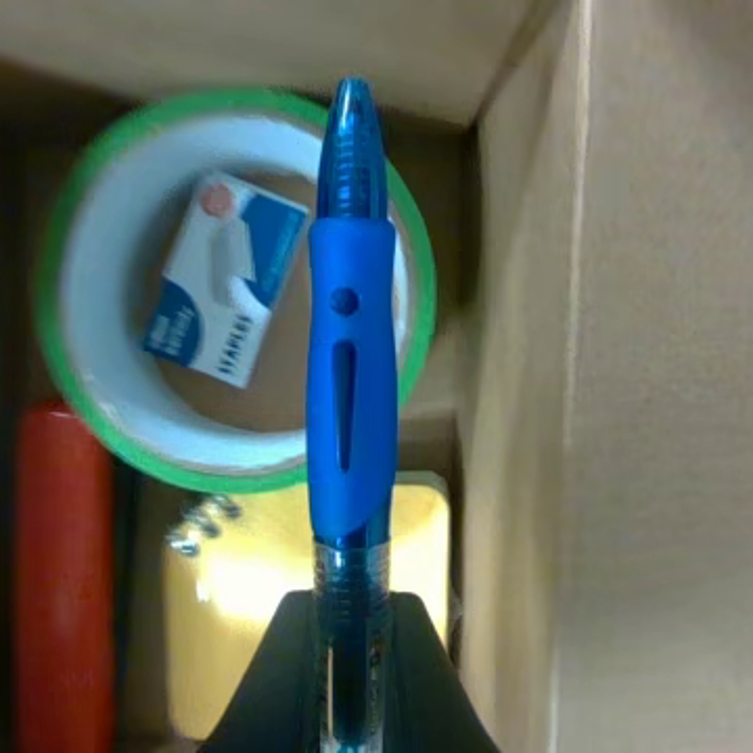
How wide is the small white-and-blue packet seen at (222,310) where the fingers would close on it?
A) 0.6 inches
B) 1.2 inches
B

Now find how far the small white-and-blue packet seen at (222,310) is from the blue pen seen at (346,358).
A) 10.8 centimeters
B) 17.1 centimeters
A

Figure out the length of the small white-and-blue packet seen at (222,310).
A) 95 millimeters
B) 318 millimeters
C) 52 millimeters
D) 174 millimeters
C

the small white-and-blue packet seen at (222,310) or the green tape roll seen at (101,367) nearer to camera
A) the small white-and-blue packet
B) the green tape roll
B

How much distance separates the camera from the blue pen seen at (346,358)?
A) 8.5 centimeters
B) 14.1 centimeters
A

